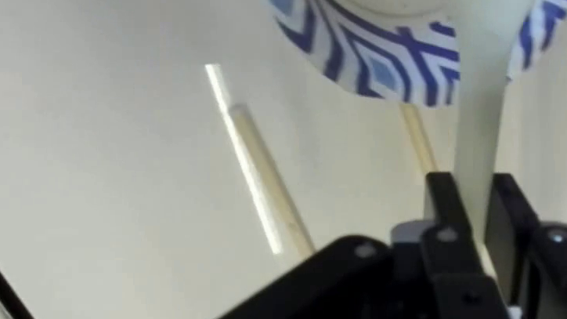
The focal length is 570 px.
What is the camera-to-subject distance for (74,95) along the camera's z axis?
20.7cm

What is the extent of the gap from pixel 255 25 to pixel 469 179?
0.101m

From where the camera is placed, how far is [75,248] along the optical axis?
23.1cm

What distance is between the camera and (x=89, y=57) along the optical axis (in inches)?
8.00

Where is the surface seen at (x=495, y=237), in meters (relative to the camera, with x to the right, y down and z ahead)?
(0.058, 0.022, 0.151)

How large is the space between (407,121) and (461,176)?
99mm

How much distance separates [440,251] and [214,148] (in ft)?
0.427

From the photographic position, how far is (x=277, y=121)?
9.31 inches

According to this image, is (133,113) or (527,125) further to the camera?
(527,125)

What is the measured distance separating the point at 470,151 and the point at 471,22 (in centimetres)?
3.6

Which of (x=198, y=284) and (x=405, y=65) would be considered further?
(x=198, y=284)

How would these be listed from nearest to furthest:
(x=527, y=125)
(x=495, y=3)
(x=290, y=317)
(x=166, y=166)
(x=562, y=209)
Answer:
(x=290, y=317)
(x=495, y=3)
(x=166, y=166)
(x=527, y=125)
(x=562, y=209)

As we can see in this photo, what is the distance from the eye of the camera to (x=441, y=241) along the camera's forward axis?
12.2cm

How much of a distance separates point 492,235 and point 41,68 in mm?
152

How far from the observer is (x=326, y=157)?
0.252 meters

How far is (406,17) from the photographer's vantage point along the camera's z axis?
0.232 meters

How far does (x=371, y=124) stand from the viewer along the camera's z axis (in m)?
0.253

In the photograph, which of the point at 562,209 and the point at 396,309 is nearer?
the point at 396,309

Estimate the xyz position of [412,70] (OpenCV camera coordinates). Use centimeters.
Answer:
(4.9, -3.4, 21.3)

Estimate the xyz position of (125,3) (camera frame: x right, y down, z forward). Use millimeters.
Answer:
(-51, -52, 200)

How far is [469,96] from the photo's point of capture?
155 mm

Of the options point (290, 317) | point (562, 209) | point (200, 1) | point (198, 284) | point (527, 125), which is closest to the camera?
point (290, 317)
